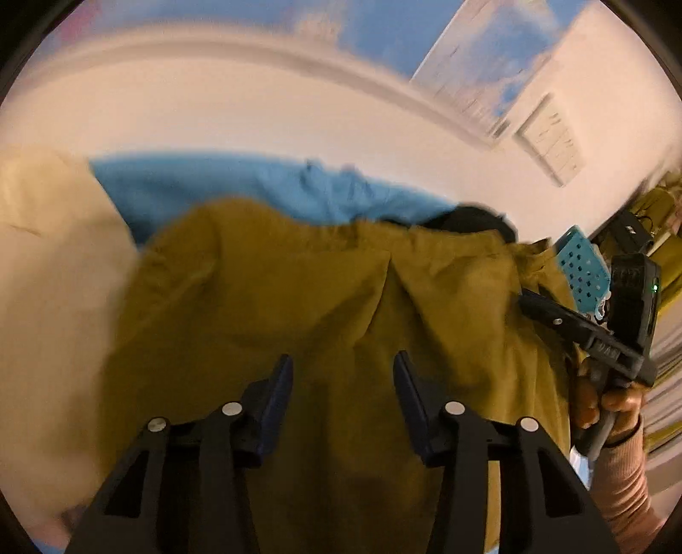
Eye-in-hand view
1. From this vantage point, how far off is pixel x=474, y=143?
0.237 m
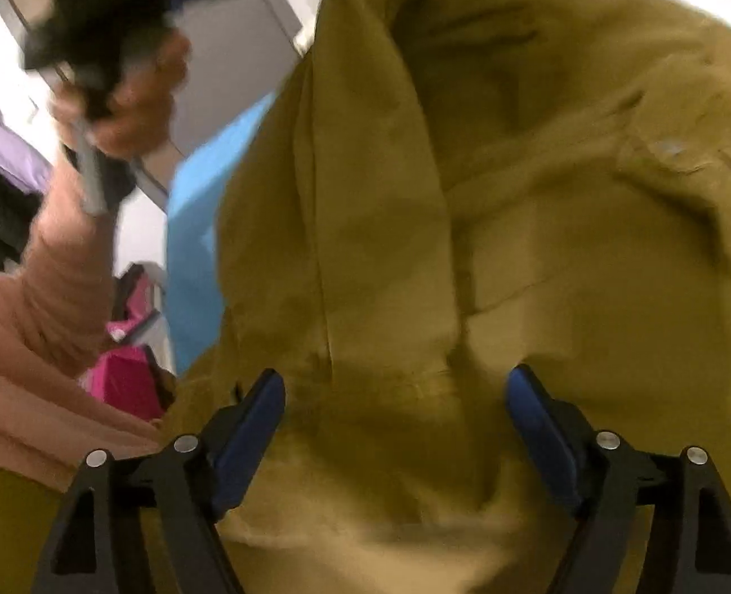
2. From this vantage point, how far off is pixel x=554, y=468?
0.067 m
